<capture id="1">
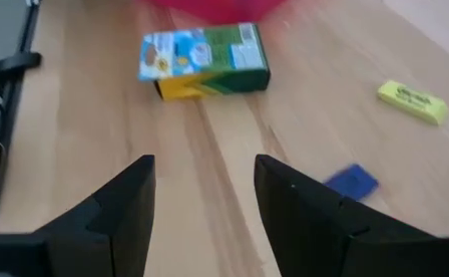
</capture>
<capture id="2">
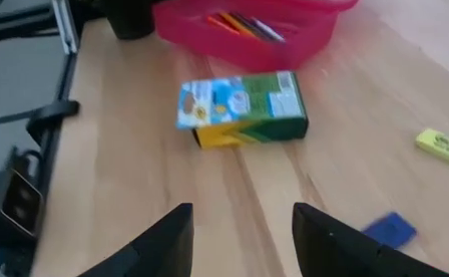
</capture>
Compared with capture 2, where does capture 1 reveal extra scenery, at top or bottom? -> bottom
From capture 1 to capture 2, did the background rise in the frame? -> no
